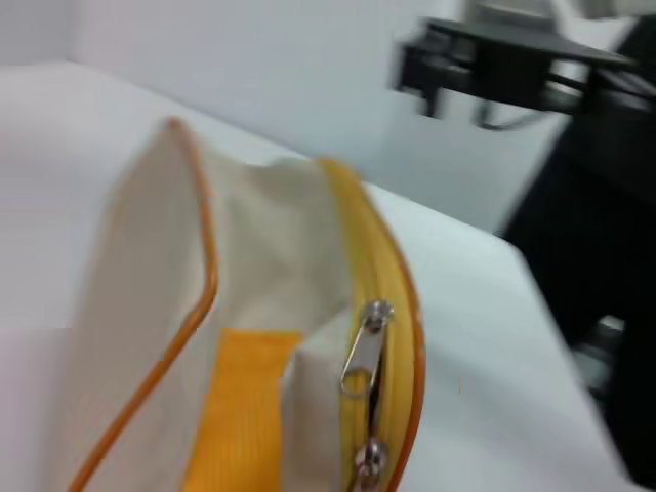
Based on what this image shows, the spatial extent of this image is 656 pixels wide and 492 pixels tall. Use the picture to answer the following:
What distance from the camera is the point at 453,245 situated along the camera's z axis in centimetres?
69.0

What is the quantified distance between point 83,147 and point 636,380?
2.241 ft

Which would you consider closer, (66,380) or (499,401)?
(66,380)

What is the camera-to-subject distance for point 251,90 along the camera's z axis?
77.3cm

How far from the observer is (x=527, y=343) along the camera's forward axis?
52.9 cm

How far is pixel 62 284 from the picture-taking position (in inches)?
14.03

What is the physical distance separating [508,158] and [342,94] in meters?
0.23

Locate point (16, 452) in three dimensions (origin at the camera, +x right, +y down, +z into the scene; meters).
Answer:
(-0.119, 0.080, 0.246)

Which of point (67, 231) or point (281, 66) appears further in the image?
point (281, 66)

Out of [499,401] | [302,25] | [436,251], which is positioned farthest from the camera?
[302,25]

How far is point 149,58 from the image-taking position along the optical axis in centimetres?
77.2

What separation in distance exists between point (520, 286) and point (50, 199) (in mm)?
457

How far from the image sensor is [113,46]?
77.1cm

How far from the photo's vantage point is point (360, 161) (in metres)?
0.80

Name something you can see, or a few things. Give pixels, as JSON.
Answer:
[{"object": "zipper", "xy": [366, 350]}]

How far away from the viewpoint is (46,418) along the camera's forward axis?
0.878ft

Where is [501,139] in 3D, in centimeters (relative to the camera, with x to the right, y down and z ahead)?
(22.9, -13.9, 79.8)
